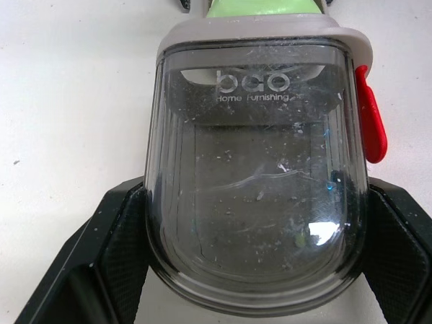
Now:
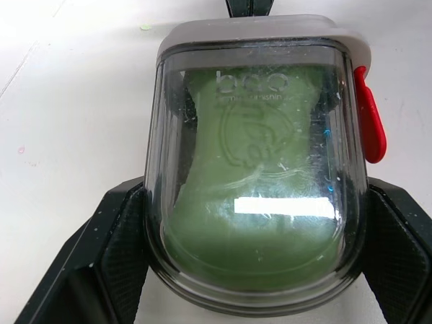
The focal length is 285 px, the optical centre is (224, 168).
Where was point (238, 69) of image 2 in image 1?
moved
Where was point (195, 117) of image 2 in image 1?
moved
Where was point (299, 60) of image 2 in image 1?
moved
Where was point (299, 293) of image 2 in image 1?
moved
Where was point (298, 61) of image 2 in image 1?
moved
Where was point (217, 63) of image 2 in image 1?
moved
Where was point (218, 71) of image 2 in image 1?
moved
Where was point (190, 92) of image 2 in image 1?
moved
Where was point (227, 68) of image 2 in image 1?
moved
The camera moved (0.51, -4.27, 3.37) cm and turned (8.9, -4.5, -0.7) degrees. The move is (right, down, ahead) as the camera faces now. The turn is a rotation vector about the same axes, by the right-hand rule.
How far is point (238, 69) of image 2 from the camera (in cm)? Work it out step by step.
Match in image 1: it moved, so can't triangulate
Depth: about 8.3 cm
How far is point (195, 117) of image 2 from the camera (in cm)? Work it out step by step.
Match in image 1: it moved, so can't triangulate
Depth: about 8.2 cm
